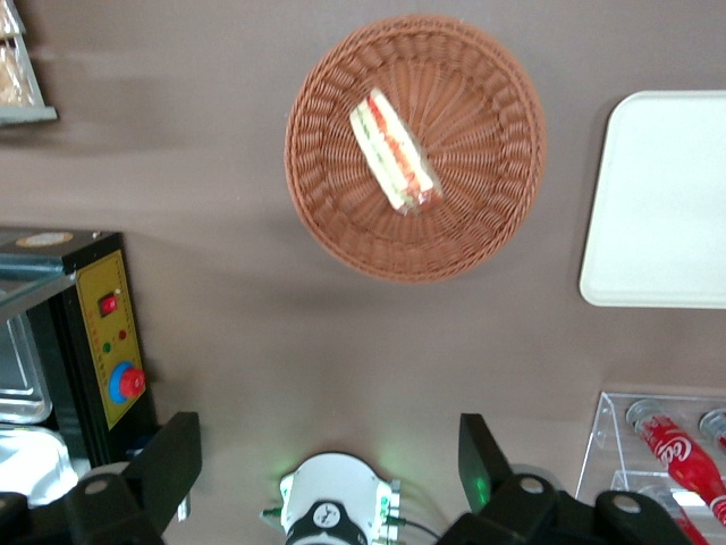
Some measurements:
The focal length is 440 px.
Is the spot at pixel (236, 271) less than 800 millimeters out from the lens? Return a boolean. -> true
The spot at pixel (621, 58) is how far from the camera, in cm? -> 49 centimeters
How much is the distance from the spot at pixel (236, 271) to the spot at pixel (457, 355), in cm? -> 34 centimeters
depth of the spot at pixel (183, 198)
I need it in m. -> 0.59 meters
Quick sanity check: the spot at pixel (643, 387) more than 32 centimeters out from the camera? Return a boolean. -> true
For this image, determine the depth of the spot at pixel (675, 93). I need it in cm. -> 50 centimeters
